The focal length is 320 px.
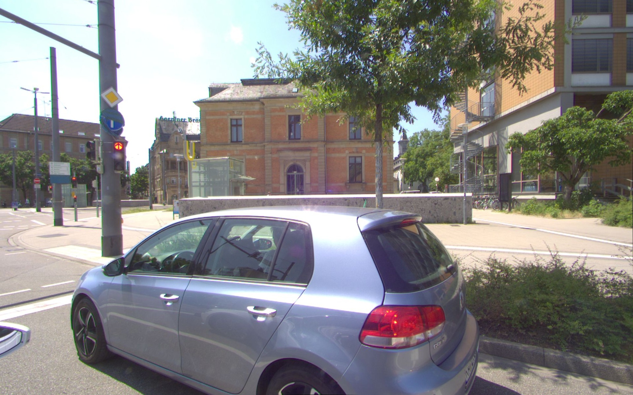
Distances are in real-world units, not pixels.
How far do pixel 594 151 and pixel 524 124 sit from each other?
28.8 ft

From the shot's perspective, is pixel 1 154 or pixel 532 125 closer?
pixel 532 125

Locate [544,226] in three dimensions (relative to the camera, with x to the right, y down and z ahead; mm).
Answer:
(9708, 967, 13827)

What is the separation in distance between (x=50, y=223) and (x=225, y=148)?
1618 centimetres

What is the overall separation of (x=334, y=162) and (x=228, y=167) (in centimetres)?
1229

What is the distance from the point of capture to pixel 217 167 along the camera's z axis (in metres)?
24.6

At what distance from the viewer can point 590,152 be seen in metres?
16.7

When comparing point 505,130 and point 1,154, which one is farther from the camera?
point 1,154

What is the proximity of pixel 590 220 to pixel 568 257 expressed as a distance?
11592 millimetres

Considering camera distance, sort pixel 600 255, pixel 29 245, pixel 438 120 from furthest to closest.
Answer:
pixel 29 245, pixel 600 255, pixel 438 120

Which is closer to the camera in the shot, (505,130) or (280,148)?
(505,130)

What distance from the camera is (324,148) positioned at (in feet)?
107

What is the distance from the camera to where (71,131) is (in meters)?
75.4

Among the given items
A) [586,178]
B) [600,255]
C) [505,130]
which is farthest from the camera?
[505,130]

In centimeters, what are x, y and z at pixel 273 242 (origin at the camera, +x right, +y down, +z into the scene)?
(-42, 36, 314)

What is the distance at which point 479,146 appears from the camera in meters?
29.6

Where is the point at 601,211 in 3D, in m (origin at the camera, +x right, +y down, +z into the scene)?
(14.50, 0.37, 16.47)

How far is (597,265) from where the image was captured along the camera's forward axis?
629 cm

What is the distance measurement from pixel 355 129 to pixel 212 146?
3130 cm

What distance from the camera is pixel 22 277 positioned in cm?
671

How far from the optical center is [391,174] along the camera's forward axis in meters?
33.0

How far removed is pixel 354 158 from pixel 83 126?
3029 inches

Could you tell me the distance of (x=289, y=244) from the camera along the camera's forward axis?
10.9 ft
